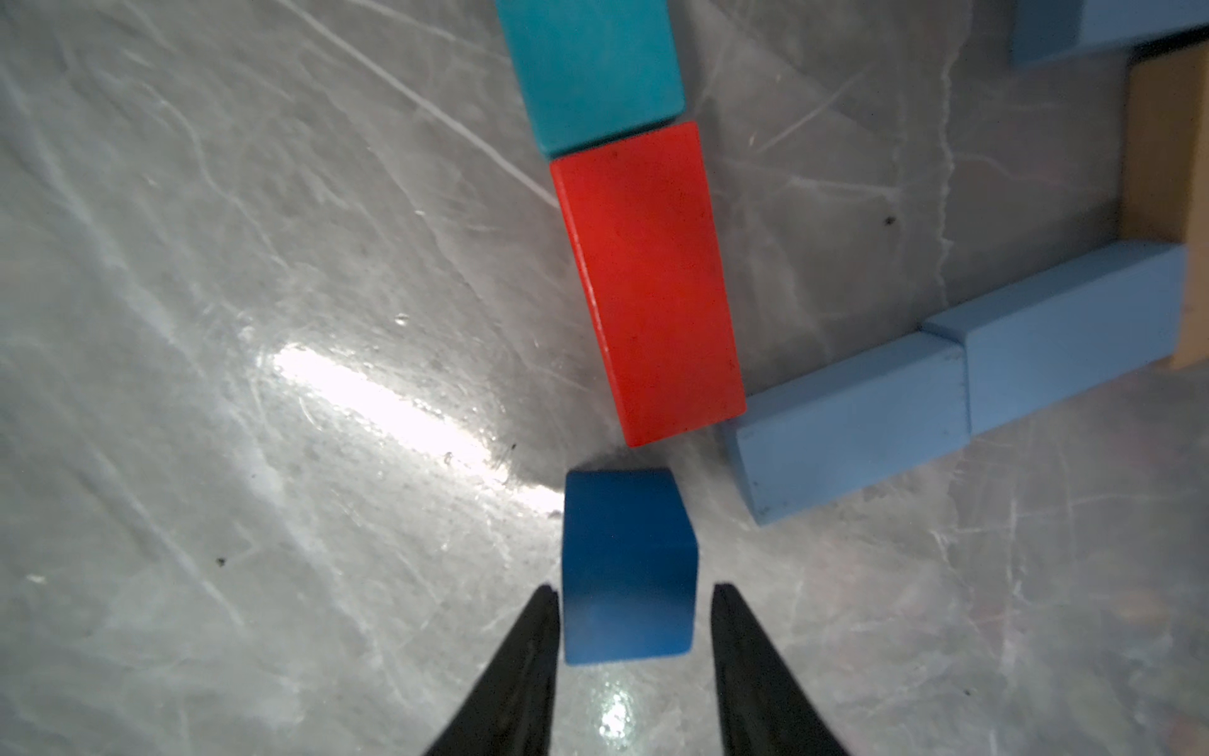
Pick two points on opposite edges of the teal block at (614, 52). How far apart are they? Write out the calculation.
Physical size ~ 2.9 cm
Opposite edges: (519, 81), (673, 35)
Size in the image = sqrt((673 - 519)**2 + (81 - 35)**2) = 161 px
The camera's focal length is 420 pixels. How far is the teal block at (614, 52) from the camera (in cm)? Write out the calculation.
Depth = focal length * physical size / size in the image = 420 * 2.9 / 161 = 7.6 cm
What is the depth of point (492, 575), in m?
0.122
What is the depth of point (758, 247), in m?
0.105
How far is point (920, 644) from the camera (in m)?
0.154
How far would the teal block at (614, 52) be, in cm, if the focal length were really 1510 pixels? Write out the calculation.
Depth = focal length * physical size / size in the image = 1510 * 2.9 / 161 = 27.2 cm
